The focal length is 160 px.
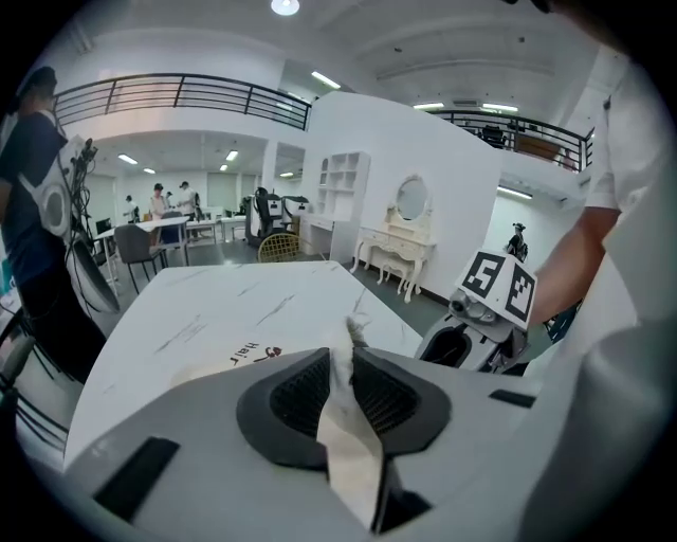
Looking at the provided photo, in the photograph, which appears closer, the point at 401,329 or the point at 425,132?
the point at 401,329

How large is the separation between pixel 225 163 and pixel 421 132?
6.099 metres

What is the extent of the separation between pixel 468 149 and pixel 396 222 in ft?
4.739

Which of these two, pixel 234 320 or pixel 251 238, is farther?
pixel 251 238

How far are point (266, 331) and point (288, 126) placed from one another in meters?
4.780

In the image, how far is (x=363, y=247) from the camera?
2799 mm

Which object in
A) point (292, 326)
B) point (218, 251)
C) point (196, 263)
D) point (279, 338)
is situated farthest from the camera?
point (218, 251)

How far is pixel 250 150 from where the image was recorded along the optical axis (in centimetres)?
370.4

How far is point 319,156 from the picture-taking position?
325.1cm

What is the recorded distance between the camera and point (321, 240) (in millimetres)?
3090

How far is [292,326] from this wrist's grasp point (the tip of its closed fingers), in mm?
256

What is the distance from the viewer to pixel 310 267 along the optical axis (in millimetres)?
628

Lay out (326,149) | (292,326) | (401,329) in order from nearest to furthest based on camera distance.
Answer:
(292,326), (401,329), (326,149)

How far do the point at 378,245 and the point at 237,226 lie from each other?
3494 mm

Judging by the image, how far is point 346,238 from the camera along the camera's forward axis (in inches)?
107.93

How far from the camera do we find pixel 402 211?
2.258m

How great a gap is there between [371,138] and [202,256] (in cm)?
371.8

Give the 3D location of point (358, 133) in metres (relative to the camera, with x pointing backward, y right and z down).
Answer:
(-2.479, 0.338, -2.578)

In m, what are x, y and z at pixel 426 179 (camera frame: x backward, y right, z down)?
(-1.912, 1.216, -1.274)

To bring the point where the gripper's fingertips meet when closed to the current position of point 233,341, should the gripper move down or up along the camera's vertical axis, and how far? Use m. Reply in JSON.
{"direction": "down", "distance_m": 0.083}

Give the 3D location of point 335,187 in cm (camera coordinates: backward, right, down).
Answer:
(-280.8, -8.1, -154.4)

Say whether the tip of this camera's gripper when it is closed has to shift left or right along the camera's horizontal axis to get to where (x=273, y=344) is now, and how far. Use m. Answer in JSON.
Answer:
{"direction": "left", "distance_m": 0.135}

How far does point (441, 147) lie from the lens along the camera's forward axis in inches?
65.18

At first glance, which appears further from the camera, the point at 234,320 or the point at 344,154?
the point at 344,154

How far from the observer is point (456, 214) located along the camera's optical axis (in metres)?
1.757

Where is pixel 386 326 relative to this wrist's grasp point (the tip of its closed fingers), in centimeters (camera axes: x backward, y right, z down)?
(-26.7, 10.7, 8.8)

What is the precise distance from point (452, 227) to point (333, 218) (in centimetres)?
184.9
